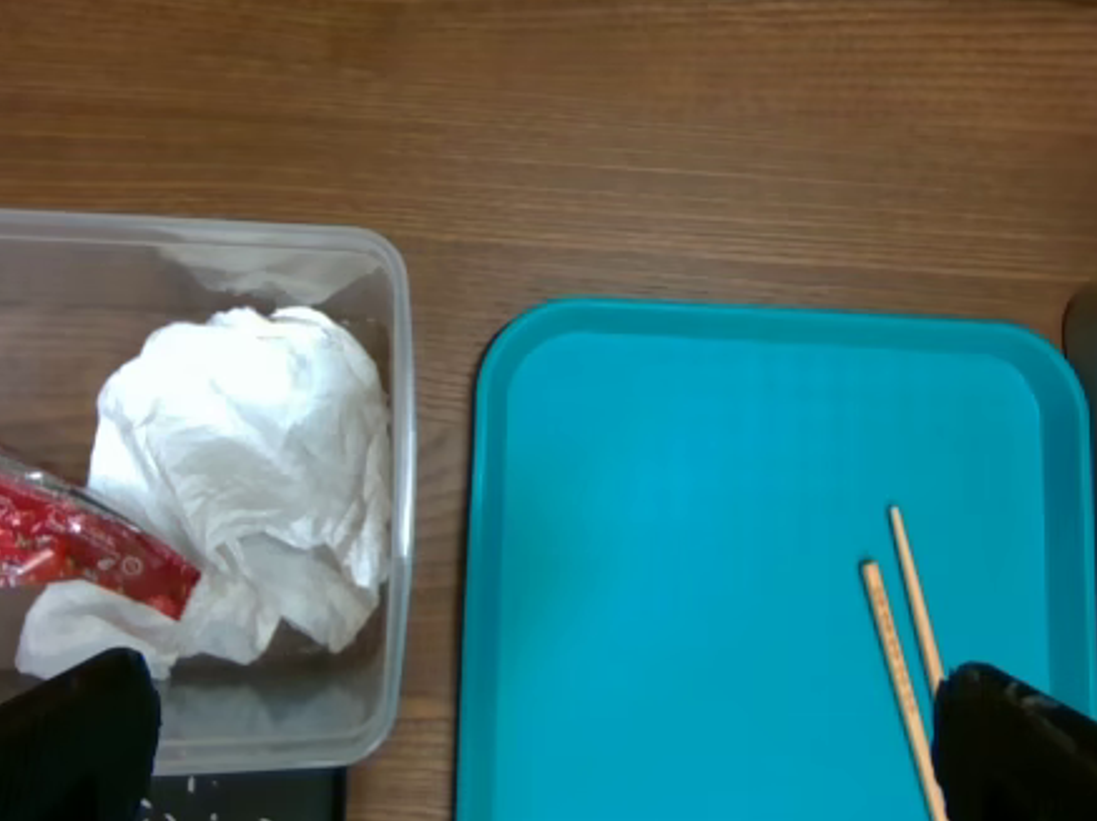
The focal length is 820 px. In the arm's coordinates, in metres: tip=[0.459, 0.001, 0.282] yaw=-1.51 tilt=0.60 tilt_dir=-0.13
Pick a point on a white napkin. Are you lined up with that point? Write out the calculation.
White napkin: at (242, 433)
Where the gripper would land if lowered vertically: (468, 564)
Gap right in the picture: about -0.098 m
Gap up in the picture: about 0.055 m
Picture right, in the arm's axes = (cos(yaw), sin(yaw)) = (cos(-1.51), sin(-1.51)) = (0.061, -0.998)
Picture up, in the arm's axes = (-sin(yaw), cos(yaw)) = (0.998, 0.061)
Move = gap right * picture right + gap up * picture up = -0.098 * (0.061, -0.998) + 0.055 * (0.998, 0.061) = (0.049, 0.101) m
Target = tip + move = (0.459, 0.001) + (0.049, 0.101) = (0.508, 0.102) m
Length of the move = sqrt(0.049^2 + 0.101^2) = 0.112 m
Lined up (within 0.02 m)? 0.112 >= 0.02, so no
